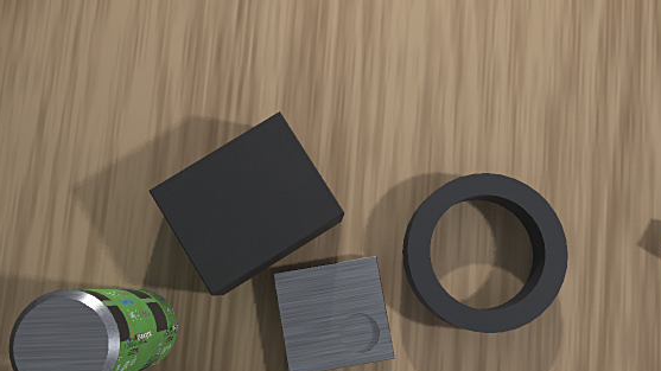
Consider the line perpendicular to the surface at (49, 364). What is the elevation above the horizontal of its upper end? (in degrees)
90

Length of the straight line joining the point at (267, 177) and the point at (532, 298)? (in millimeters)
189

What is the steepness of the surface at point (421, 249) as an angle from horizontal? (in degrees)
0

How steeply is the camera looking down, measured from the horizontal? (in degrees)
80

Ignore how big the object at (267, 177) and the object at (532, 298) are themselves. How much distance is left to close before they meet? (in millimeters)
45

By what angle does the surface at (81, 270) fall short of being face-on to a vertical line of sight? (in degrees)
0

